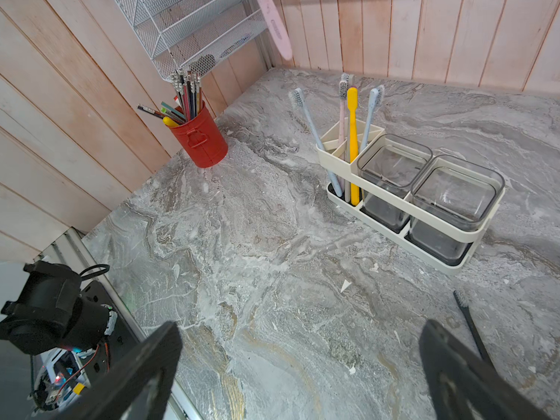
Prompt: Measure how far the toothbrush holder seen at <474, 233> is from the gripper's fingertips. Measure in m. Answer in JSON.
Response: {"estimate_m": 0.242}

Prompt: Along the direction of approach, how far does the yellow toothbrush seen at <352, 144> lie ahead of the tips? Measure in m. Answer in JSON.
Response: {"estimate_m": 0.278}

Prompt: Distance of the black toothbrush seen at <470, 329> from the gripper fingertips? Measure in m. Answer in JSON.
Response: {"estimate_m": 0.298}

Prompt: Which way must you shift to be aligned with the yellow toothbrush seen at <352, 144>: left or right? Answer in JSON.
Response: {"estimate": "right"}

